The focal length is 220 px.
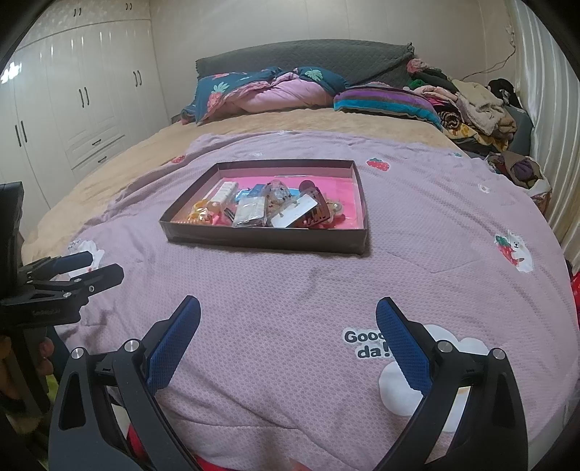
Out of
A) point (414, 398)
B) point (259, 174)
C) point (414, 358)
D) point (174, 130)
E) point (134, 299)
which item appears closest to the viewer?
point (414, 358)

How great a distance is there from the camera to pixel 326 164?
43.6 centimetres

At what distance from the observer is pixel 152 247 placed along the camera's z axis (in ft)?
1.04

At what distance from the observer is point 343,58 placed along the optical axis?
147.0cm

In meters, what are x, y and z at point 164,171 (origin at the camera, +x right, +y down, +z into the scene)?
(-0.351, -0.188, 0.542)

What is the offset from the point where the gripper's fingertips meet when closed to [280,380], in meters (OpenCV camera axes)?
(-0.008, 0.088, 0.036)

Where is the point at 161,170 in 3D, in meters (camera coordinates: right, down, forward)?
(-0.358, -0.192, 0.536)

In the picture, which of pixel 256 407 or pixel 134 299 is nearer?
pixel 256 407

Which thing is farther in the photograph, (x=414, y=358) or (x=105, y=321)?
(x=105, y=321)

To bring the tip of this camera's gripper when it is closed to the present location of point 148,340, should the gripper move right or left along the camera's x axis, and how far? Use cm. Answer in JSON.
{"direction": "left", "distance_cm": 5.6}

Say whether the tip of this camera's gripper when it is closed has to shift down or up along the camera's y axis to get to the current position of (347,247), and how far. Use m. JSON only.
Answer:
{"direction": "up", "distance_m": 0.025}

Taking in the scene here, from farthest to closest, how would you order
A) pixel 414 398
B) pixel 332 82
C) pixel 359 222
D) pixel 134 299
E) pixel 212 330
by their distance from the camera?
pixel 332 82 → pixel 359 222 → pixel 134 299 → pixel 212 330 → pixel 414 398

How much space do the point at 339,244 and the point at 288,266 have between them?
6.9cm

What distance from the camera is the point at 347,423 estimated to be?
0.13 m

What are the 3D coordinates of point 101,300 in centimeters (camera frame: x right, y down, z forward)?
(-27.7, 9.3, 23.4)

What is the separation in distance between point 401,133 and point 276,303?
2.743ft

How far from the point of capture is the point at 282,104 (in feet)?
3.91

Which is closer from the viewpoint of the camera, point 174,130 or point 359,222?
point 359,222

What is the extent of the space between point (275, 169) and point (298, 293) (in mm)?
307

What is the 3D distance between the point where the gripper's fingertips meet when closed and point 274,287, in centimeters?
11.9

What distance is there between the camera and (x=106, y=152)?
63.94 inches

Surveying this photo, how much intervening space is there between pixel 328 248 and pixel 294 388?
171 mm

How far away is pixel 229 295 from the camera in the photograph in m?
0.24

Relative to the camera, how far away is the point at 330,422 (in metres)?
0.13

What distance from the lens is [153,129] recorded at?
2201mm

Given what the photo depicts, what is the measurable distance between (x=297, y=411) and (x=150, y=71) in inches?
129.63
